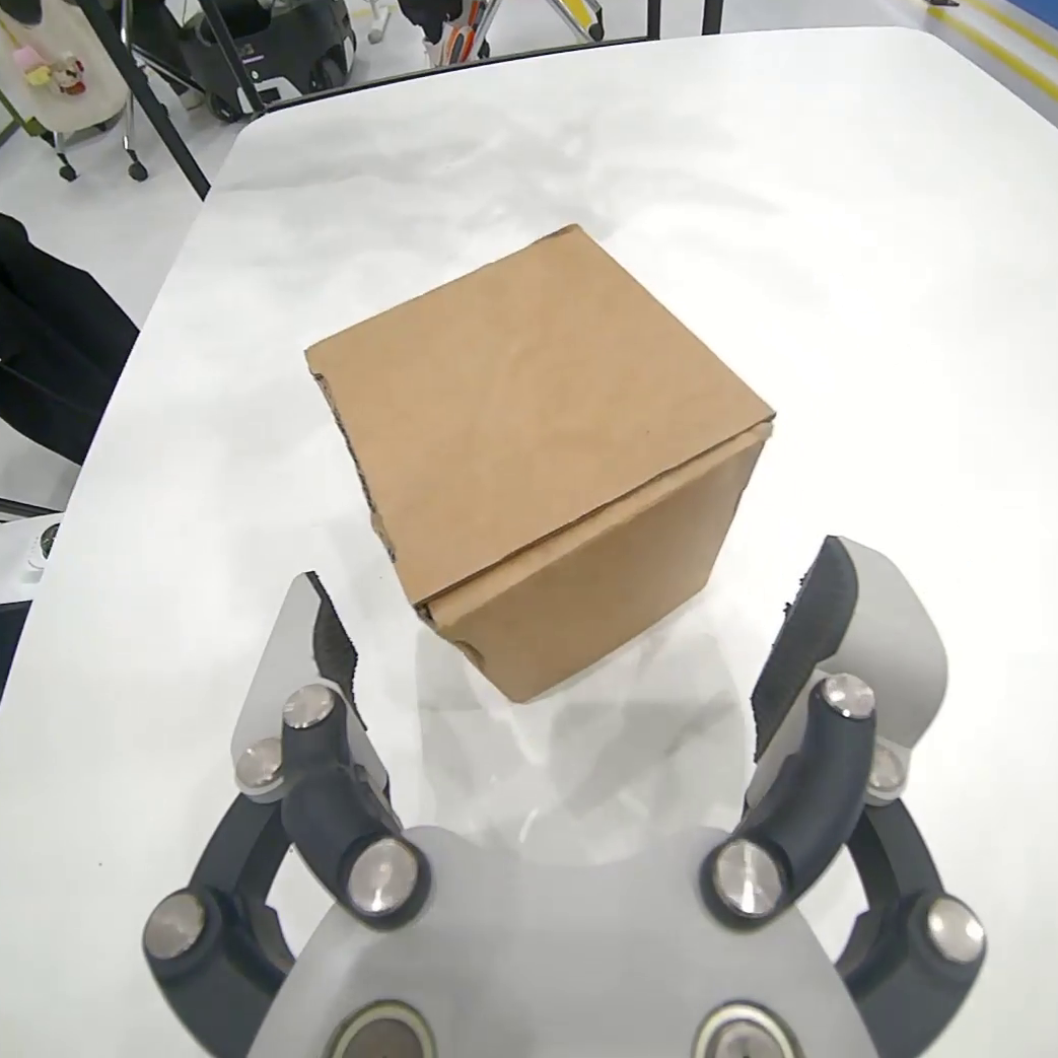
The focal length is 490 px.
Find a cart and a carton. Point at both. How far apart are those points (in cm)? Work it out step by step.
Cart: pixel (277, 37), depth ≈ 147.5 cm
Carton: pixel (542, 463), depth ≈ 10.2 cm
Gap in the image plane ≈ 184.0 cm
Depth gap = 147.5 − 10.2 = 137.3 cm
Distance = √(gap in the image plane² + depth gap²) = √(184.0² + 137.3²) = 229.6 cm
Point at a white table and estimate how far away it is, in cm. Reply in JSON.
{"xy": [969, 292], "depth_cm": 22.9}
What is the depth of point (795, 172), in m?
0.29
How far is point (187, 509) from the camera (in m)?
0.21
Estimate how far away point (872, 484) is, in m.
0.18
